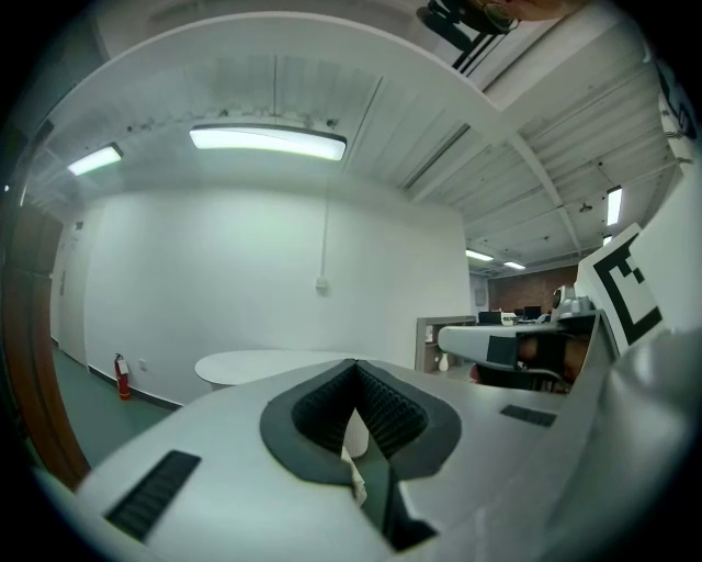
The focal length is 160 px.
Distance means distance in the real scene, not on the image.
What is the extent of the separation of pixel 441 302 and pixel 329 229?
1673 mm

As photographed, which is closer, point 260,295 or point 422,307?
point 260,295

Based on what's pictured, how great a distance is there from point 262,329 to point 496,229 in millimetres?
4387

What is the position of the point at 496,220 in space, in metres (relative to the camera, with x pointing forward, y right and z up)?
(2.454, 2.693, 1.113)

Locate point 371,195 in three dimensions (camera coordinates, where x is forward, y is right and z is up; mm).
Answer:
(1929, 223, 1036)

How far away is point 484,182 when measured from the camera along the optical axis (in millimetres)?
1675

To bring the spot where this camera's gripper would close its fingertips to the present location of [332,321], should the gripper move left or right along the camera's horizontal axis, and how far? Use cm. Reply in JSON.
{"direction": "left", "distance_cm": 20.8}

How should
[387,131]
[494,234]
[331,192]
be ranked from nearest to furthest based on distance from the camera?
[387,131] → [331,192] → [494,234]

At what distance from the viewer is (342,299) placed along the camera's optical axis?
1641 mm

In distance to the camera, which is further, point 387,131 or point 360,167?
point 360,167

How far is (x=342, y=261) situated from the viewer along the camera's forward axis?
1697 millimetres

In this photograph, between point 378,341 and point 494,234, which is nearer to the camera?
point 378,341

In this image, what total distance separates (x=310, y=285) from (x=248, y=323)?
68.1 centimetres

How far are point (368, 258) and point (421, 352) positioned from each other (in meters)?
1.24

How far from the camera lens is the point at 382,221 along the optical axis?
6.293ft

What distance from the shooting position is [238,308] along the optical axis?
4.345ft

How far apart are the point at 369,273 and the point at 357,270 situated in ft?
0.46

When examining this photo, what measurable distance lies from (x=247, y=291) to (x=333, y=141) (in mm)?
1473

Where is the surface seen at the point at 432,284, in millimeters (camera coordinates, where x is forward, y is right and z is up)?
(2022, 1026, -75)

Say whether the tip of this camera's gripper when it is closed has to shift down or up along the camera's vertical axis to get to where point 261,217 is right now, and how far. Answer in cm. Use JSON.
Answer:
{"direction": "up", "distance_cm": 67.3}

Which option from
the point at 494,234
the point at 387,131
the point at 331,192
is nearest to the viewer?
the point at 387,131

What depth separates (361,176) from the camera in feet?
6.33

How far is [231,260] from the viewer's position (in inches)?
53.47

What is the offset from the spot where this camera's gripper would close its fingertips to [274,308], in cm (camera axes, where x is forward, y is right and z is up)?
(131.8, -73.1, -22.3)

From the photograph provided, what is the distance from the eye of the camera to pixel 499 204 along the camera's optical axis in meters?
2.01

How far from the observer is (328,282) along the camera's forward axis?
162.1cm

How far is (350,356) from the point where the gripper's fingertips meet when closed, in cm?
158.1
